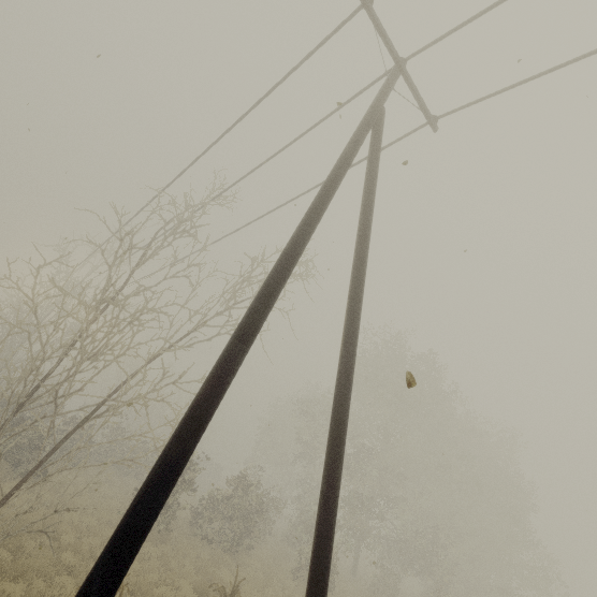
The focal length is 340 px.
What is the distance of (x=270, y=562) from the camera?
762 inches

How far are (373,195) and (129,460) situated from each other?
8787 mm

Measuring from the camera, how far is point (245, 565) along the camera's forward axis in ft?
55.7

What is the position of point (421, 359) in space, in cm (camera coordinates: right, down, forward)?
(949, 459, 2622)

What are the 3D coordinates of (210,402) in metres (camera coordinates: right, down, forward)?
(-0.86, 1.02, 3.47)

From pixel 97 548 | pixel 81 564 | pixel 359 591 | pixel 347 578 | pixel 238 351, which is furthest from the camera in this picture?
pixel 347 578

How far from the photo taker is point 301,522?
25.4 metres

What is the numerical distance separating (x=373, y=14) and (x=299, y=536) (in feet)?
85.1

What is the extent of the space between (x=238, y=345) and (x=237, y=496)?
1832 cm

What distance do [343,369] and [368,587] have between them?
80.4 ft

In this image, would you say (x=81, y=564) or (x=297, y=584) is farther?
(x=297, y=584)

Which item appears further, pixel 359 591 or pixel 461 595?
pixel 461 595

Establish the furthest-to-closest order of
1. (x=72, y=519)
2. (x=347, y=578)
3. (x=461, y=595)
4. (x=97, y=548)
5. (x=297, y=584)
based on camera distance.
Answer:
(x=461, y=595) → (x=347, y=578) → (x=297, y=584) → (x=72, y=519) → (x=97, y=548)

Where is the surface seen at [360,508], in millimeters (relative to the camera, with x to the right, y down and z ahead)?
(3906, 13021, 21705)

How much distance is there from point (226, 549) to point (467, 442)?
71.9 feet

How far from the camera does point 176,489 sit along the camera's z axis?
16112mm

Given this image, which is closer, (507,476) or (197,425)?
(197,425)

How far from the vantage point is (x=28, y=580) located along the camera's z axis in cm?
883

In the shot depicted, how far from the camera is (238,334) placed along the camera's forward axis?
381cm

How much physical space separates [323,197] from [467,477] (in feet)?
93.5

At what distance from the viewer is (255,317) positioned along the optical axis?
3919mm

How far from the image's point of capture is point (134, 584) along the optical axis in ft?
34.1

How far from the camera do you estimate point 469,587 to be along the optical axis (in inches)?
1016
